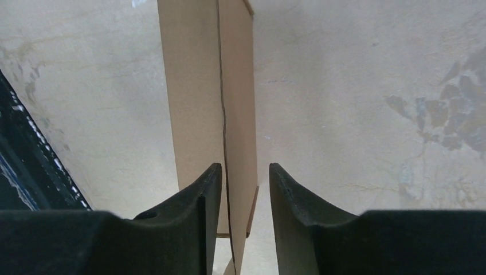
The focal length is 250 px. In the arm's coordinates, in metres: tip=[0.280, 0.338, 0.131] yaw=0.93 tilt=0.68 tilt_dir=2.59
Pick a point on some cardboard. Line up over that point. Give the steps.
Cardboard: pixel (206, 34)
Going straight down, the gripper lands at: (252, 136)
Gap right in the picture ~ -0.024 m
Gap up in the picture ~ 0.078 m
Picture right, in the arm's axes = (cos(yaw), sin(yaw)) = (cos(0.93), sin(0.93)) = (0.598, 0.802)
Picture up, in the arm's axes = (-sin(yaw), cos(yaw)) = (-0.802, 0.598)
Move = gap right * picture right + gap up * picture up = -0.024 * (0.598, 0.802) + 0.078 * (-0.802, 0.598) = (-0.077, 0.027) m
New position = tip + move = (0.280, 0.338) + (-0.077, 0.027) = (0.203, 0.365) m
Length of the move = sqrt((-0.077)**2 + 0.027**2) = 0.082 m
Lined up to begin with (within 0.02 m)? 0.082 >= 0.02, so no
